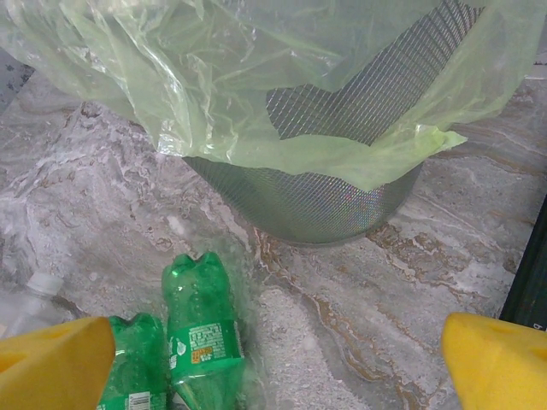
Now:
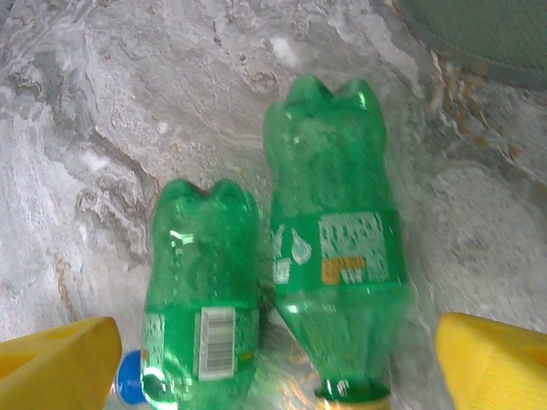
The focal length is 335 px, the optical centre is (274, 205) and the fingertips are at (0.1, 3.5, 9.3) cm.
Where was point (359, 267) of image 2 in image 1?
[209, 352]
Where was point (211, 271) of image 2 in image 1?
[134, 370]
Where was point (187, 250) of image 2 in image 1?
[118, 360]
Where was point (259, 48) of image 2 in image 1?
[160, 222]
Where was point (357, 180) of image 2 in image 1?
[209, 307]
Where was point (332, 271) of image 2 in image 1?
[196, 356]
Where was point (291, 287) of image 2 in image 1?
[177, 370]
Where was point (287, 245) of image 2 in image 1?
[174, 347]
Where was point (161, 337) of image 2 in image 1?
out of view
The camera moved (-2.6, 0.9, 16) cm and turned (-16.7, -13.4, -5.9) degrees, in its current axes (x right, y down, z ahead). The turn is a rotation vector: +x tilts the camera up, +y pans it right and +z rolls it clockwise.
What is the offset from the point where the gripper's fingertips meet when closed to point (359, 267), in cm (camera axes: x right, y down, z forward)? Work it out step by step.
Same point in image 1: (209, 352)
Lens distortion: small
Without the rotation = (209, 352) rotated by (16.7, 13.4, 5.9) degrees = (282, 241)
Shift in x = 282 - 359 = -77 px
Pixels from centre = 282 - 274 = 8 px
Depth = (focal length * move right - pixels from centre * move ahead) / shift = (335 * (-2.6) - 8 * 16) / (-77) = (-871 - 128) / (-77) = -999 / (-77) = 13.0 cm
Right of the camera = (x - centre x) * depth / focal length = (359 - 274) * 13.0 / 335 = 3.3 cm
Down from the camera = (y - centre y) * depth / focal length = (267 - 205) * 13.0 / 335 = 2.4 cm
From the fingertips = (right, down, depth) - fingertips = (3.3, 2.4, 13.0) - (0.1, 3.5, 9.3) = (3.2, -1.1, 3.7) cm
Between the fingers? no
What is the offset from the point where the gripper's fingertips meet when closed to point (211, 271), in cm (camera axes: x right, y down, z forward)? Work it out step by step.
Same point in image 1: (134, 370)
Lens distortion: small, but there's too little parallax to triangulate reliably
Depth by eye ~ 16.4 cm
Right of the camera = (x - centre x) * depth / focal length = (211 - 274) * 16.4 / 335 = -3.1 cm
Down from the camera = (y - centre y) * depth / focal length = (271 - 205) * 16.4 / 335 = 3.2 cm
From the fingertips = (right, down, depth) - fingertips = (-3.1, 3.2, 16.4) - (0.1, 3.5, 9.3) = (-3.2, -0.3, 7.1) cm
Between the fingers? no
